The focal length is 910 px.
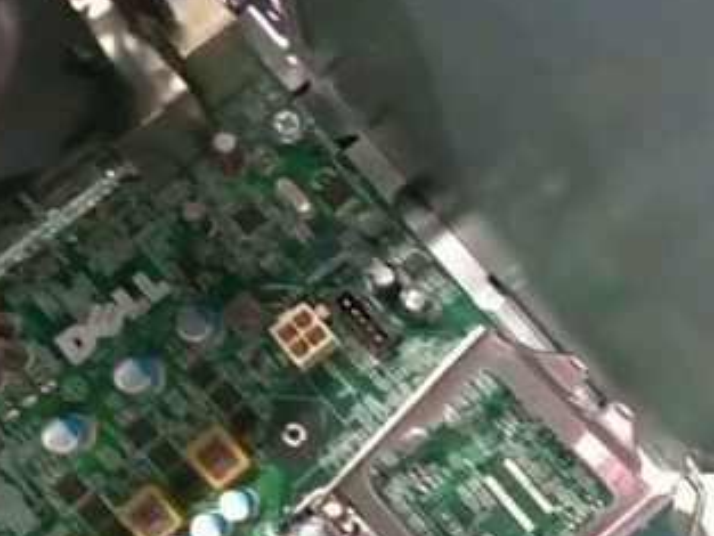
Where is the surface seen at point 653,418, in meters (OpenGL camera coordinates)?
(0.061, -0.031, -0.179)

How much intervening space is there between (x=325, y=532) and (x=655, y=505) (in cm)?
7.0

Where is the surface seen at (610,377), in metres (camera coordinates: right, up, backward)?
(0.053, -0.023, -0.185)

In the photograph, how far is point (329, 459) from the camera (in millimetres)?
198

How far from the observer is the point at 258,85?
8.58 inches

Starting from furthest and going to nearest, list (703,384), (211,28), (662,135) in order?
(211,28), (703,384), (662,135)

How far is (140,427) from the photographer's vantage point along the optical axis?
0.201 m

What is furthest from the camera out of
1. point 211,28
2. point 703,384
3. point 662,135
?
point 211,28

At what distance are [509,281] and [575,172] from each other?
7.9cm

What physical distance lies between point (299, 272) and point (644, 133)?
0.117m

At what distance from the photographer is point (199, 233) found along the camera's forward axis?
0.692ft

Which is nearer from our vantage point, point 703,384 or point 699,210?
point 699,210

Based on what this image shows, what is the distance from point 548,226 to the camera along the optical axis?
153mm

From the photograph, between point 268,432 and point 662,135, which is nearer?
point 662,135

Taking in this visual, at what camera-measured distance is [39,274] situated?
210mm

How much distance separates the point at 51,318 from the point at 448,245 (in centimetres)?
9.0

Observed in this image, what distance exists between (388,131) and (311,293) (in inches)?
1.57

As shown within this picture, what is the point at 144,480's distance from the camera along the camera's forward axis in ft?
0.651

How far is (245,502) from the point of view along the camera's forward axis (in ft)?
0.620

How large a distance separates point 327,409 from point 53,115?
0.275ft

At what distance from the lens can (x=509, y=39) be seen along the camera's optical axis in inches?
4.54

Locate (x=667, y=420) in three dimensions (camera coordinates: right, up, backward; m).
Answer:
(0.061, -0.030, -0.170)

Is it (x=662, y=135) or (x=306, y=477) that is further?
(x=306, y=477)
